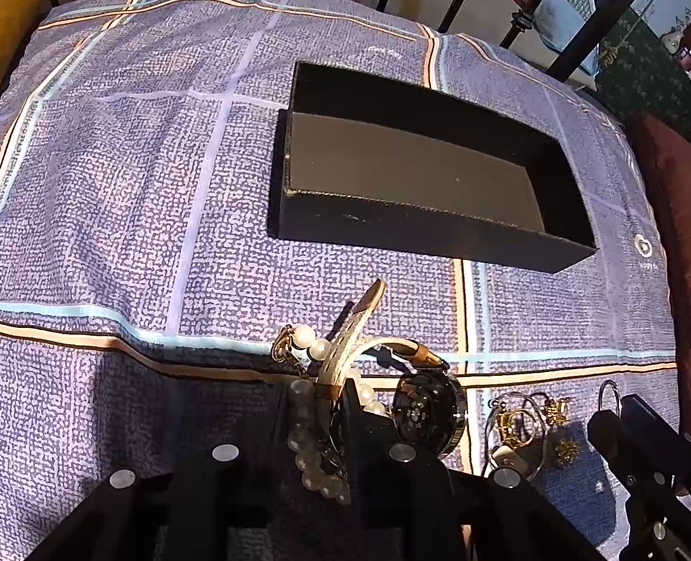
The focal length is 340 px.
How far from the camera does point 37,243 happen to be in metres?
0.127

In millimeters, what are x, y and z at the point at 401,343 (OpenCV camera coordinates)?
(24, 27, 143)

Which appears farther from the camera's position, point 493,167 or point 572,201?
point 493,167

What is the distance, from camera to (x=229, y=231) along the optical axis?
0.160 meters

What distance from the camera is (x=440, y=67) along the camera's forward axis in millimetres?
261

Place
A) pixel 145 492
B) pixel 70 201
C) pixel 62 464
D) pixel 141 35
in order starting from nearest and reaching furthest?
pixel 145 492 < pixel 62 464 < pixel 70 201 < pixel 141 35

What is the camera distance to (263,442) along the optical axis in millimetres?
81

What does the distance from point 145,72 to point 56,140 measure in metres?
0.080

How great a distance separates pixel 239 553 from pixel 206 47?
0.315 m

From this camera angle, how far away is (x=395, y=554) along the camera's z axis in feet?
0.395

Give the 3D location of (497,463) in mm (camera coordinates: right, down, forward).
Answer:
(84, 97, 153)

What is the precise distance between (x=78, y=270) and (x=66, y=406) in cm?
6.5

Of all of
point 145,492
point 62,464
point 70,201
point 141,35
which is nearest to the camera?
point 145,492

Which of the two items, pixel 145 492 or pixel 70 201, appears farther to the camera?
pixel 70 201

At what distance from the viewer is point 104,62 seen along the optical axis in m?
0.178

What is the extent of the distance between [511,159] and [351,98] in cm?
13.9

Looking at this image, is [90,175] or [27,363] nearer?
[27,363]

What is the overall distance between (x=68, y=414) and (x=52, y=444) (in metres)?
0.018

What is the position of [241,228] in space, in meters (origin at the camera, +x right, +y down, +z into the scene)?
(-0.051, -0.026, 0.163)

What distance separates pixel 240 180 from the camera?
171 millimetres

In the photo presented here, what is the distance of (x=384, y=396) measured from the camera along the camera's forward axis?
0.154 meters

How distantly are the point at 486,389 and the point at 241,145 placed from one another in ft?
0.636

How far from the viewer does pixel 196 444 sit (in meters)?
0.119
